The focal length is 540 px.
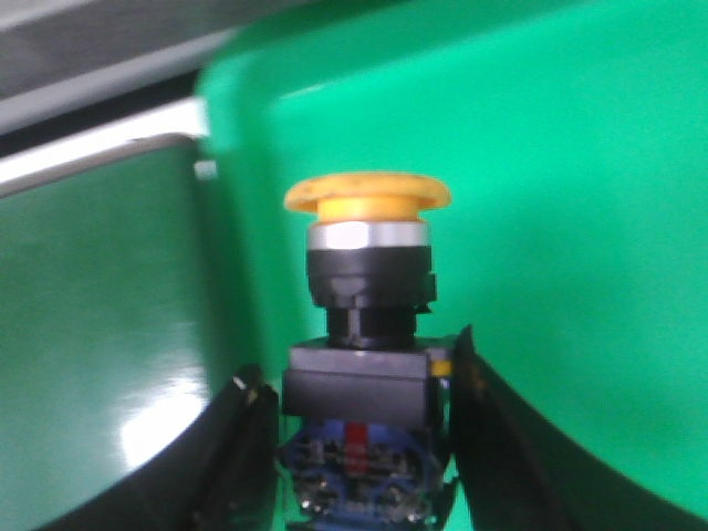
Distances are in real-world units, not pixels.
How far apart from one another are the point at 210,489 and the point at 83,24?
0.186m

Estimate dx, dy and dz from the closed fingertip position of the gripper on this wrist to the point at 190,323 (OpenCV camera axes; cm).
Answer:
(-5.8, -0.8, 7.1)

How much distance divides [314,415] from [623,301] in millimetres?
190

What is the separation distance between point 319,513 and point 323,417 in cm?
1.7

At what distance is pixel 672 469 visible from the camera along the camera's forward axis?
226 millimetres

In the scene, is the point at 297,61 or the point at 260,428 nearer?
the point at 260,428

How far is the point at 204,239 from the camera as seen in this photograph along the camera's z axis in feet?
0.644

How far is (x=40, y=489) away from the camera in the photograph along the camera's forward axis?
0.184 meters

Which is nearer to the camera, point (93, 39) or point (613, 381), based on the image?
point (93, 39)

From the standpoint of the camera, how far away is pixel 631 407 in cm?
23.2

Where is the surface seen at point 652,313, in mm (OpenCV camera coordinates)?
(130, 26, 237)

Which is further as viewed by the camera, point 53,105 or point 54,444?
point 53,105

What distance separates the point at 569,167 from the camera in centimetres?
25.0

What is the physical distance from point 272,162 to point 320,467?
0.187 meters

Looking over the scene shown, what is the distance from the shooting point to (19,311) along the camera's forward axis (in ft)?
0.635

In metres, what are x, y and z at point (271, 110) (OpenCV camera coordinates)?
(-0.039, -0.070, 0.269)

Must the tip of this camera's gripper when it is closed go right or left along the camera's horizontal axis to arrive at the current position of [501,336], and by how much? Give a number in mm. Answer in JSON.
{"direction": "right", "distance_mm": 64}

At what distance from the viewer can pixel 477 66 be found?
0.867 ft

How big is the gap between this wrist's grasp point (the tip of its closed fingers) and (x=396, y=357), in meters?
0.026

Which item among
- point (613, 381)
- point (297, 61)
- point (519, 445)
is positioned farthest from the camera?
point (297, 61)

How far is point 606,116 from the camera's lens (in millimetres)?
254

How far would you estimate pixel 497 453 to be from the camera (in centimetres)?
7.7

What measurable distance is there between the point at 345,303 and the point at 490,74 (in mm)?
200

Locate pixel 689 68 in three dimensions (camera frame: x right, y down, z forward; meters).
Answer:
(0.156, -0.085, 0.253)

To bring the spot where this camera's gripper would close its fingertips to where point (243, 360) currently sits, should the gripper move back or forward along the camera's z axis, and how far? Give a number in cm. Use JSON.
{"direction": "forward", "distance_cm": 8.1}

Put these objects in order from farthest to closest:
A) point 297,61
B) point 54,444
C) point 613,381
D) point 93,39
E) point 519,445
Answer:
point 297,61 → point 613,381 → point 93,39 → point 54,444 → point 519,445

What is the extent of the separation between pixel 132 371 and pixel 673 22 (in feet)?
0.911
